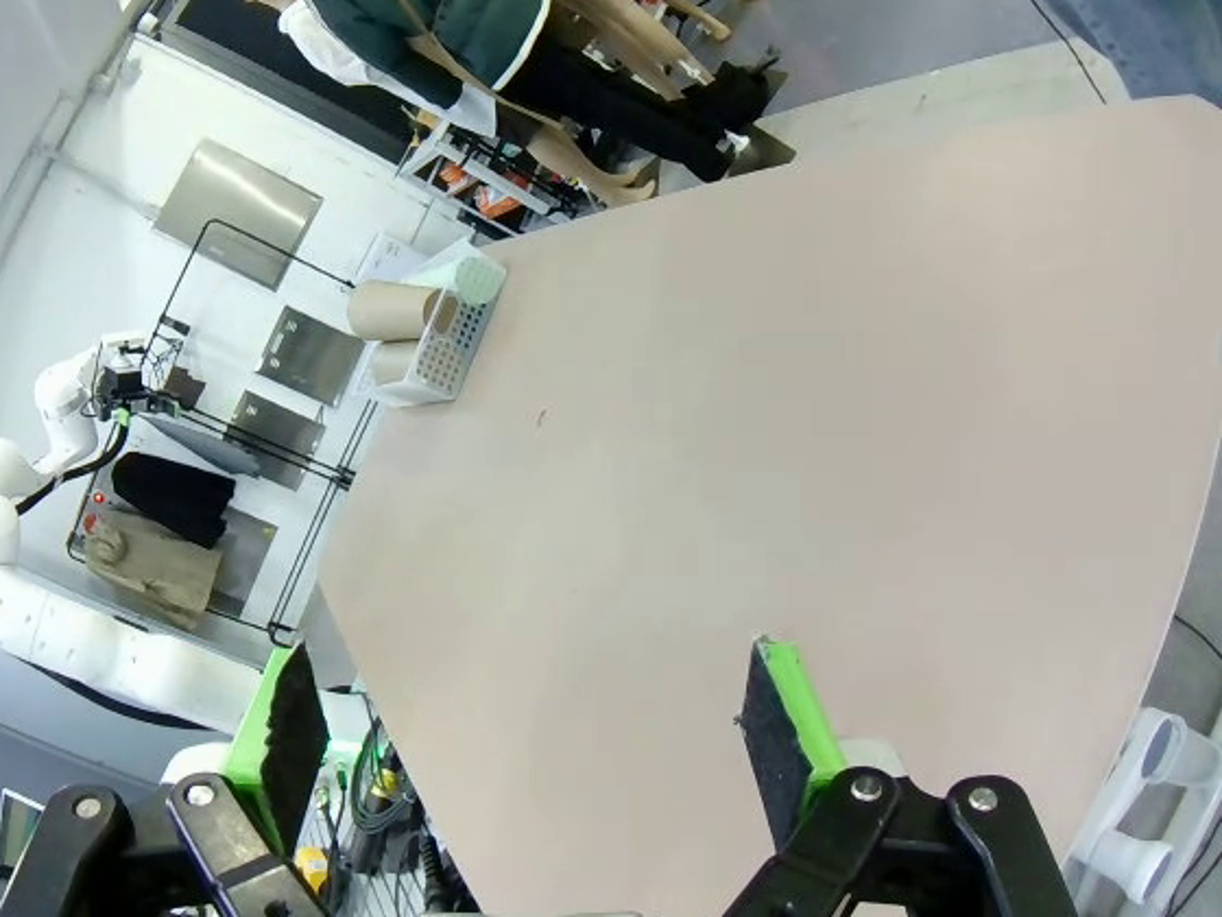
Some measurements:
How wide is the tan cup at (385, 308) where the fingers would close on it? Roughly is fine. About 0.07 m, judging by the image.
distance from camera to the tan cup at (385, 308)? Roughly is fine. Estimated at 1.01 m.
